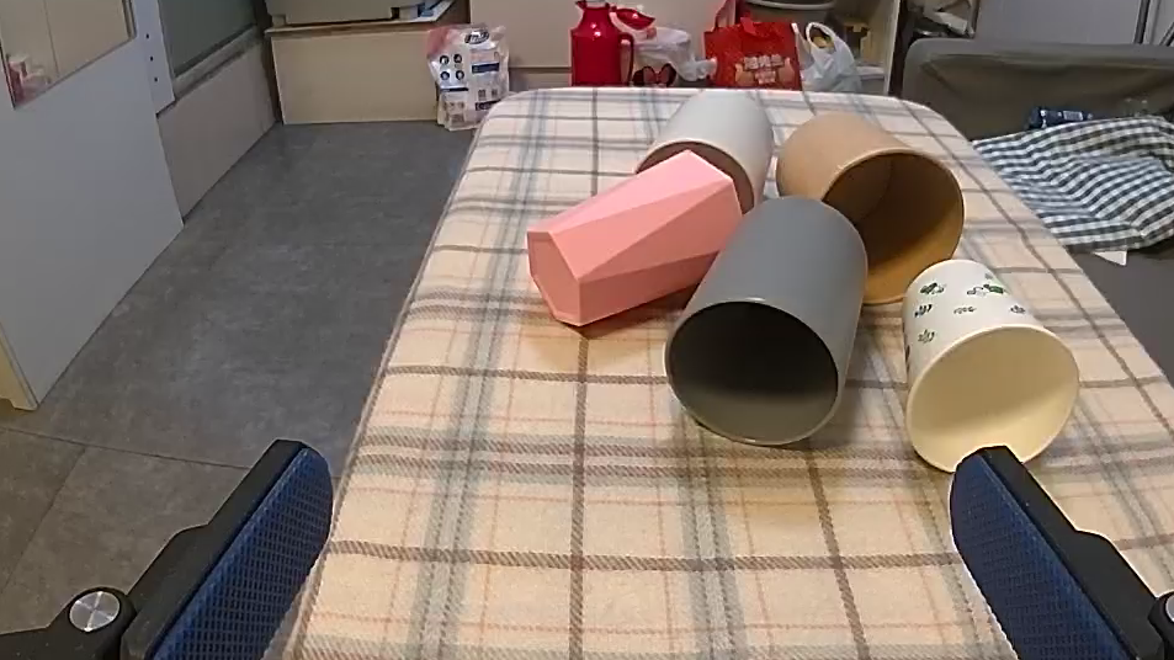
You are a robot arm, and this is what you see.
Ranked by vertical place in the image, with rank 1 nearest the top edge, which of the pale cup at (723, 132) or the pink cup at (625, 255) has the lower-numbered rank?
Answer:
The pale cup
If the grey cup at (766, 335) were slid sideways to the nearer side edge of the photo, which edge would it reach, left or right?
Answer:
Right
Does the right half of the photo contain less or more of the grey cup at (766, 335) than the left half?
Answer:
More
